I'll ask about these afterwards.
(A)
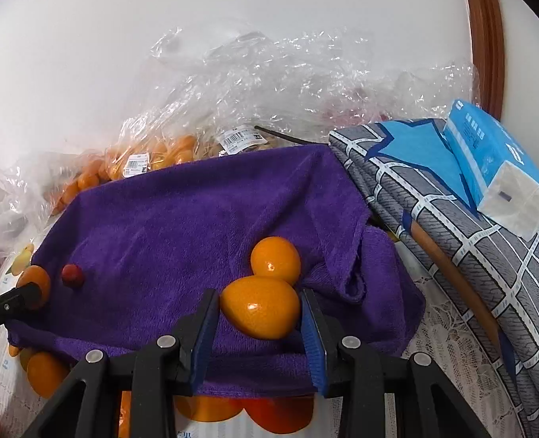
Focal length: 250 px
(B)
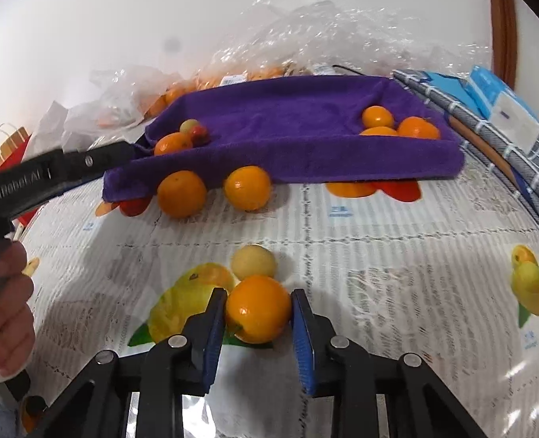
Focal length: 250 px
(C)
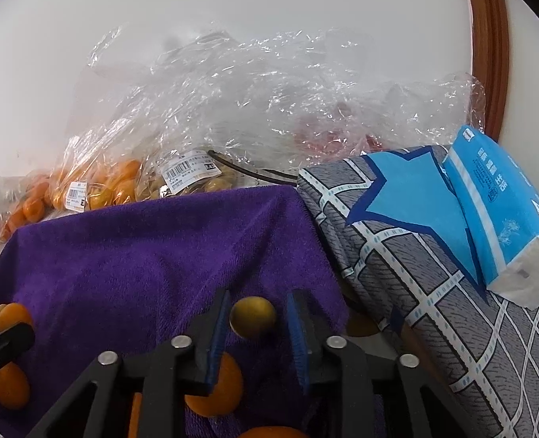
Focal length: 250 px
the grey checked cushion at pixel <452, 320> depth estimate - 82 mm.
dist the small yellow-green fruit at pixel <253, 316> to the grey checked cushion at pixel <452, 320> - 101 mm.
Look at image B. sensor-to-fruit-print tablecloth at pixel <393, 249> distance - 142 mm.
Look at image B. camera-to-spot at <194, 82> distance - 427 mm.
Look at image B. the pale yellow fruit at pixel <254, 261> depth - 130 mm.
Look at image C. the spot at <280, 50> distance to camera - 260 mm.
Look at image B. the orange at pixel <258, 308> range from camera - 98 mm.
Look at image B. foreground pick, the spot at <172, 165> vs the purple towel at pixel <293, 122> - The spot at <172, 165>.
